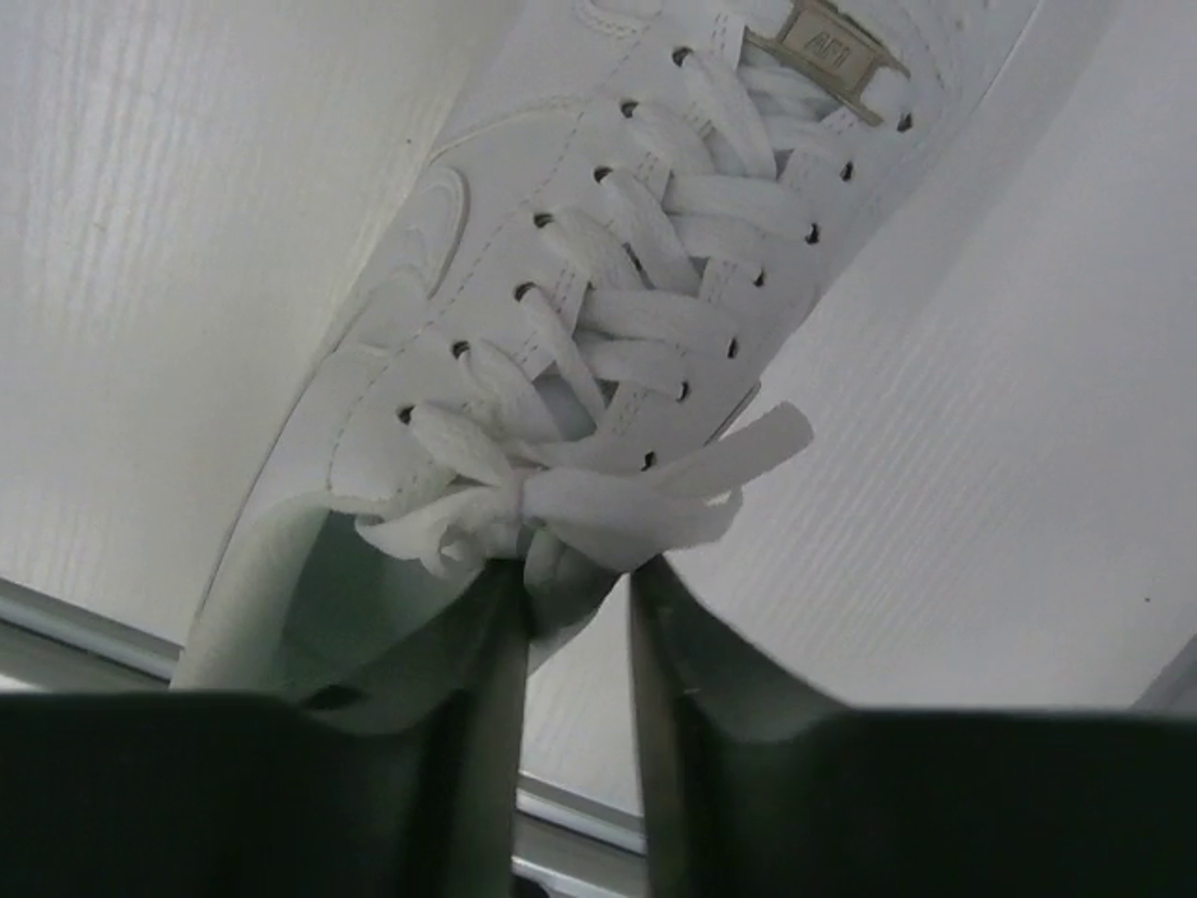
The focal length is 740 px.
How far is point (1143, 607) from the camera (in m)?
0.24
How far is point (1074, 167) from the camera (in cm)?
19.2
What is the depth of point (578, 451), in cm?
11.3
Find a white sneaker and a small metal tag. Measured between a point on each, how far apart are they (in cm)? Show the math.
White sneaker: at (646, 191), depth: about 11.8 cm
Small metal tag: at (820, 42), depth: about 12.2 cm
Gap across the image: about 4.0 cm
Depth gap = 12.2 - 11.8 = 0.4 cm
Total distance = sqrt(gap across the image^2 + depth gap^2) = sqrt(4.0^2 + 0.4^2) = 4.0 cm
